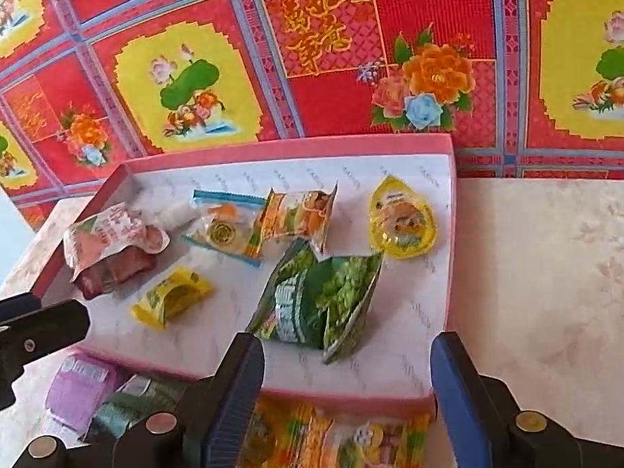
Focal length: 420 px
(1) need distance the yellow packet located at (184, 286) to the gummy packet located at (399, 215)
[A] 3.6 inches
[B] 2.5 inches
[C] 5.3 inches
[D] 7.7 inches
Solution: [C]
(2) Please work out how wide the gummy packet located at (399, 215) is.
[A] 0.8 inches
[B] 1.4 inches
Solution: [B]
